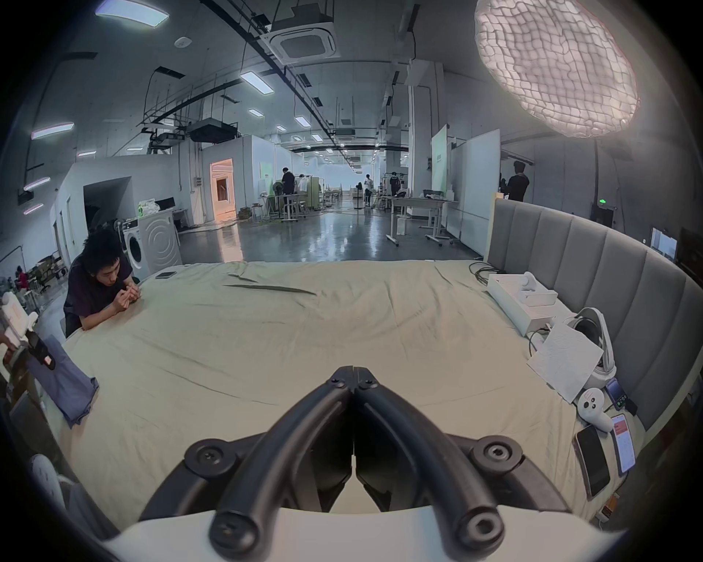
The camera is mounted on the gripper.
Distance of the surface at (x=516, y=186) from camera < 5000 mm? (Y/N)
Y
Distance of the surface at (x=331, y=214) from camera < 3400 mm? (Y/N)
N
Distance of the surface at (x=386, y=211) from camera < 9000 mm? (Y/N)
Y
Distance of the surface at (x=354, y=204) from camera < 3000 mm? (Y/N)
N
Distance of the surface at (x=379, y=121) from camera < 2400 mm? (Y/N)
N
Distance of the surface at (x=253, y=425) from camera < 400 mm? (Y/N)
Y
